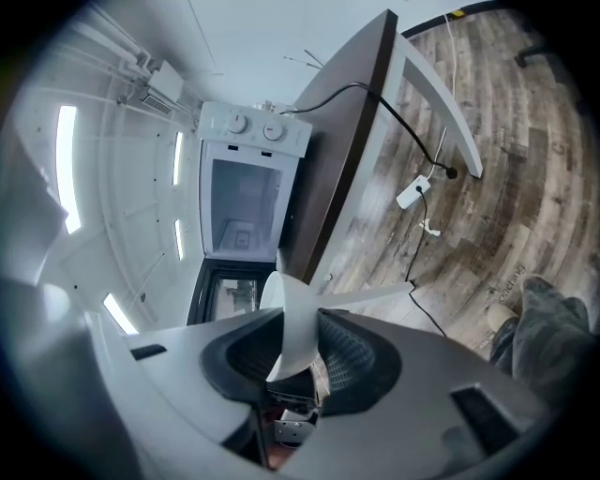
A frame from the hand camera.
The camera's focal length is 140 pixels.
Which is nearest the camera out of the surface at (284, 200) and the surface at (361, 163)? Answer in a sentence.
Between the surface at (284, 200) and the surface at (361, 163), the one closer to the camera is the surface at (361, 163).

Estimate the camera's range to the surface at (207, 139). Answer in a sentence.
The depth of the surface at (207, 139) is 9.3 in.

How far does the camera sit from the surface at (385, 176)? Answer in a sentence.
The surface at (385, 176) appears at a camera distance of 36.4 in.

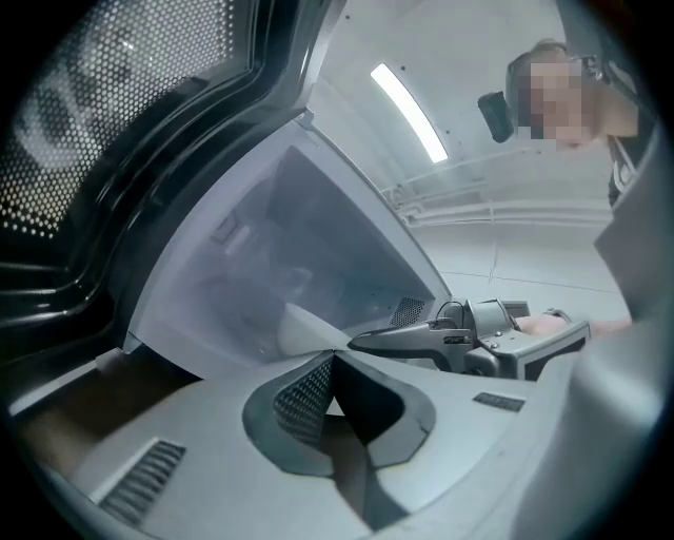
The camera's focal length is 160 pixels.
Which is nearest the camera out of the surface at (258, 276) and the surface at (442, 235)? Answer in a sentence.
Between the surface at (258, 276) and the surface at (442, 235), the one closer to the camera is the surface at (258, 276).

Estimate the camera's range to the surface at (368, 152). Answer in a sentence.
The depth of the surface at (368, 152) is 95.9 in.

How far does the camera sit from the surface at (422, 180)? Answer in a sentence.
The surface at (422, 180) appears at a camera distance of 93.7 in.

